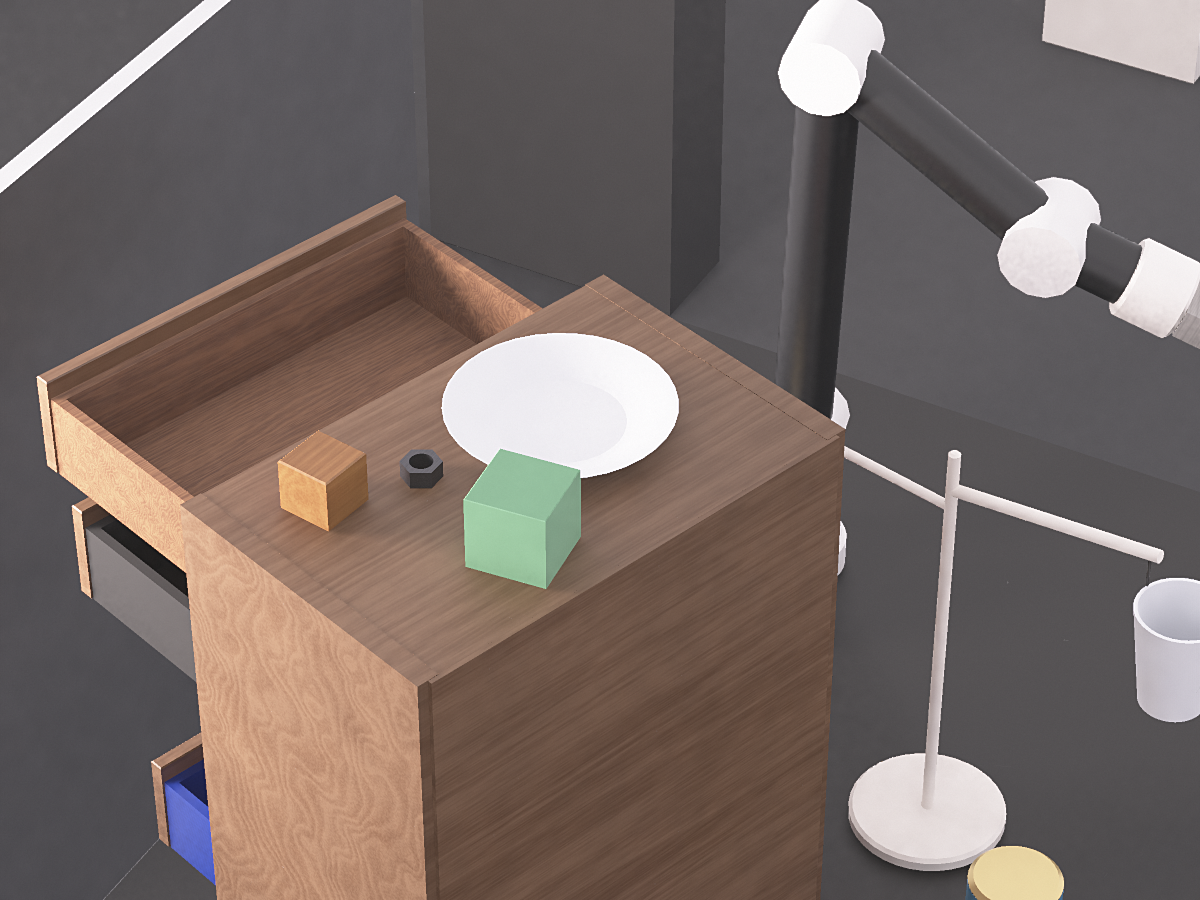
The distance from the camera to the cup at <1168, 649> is 2.68 metres.
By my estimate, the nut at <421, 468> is 2.51 metres from the camera.
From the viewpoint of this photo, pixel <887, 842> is 2.97 metres away.
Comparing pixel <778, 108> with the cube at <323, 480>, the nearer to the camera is the cube at <323, 480>.
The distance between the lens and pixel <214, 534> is 2.46 metres.
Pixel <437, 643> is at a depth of 2.37 metres.
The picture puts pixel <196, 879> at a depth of 2.96 metres.
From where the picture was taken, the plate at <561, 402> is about 2.56 metres away.
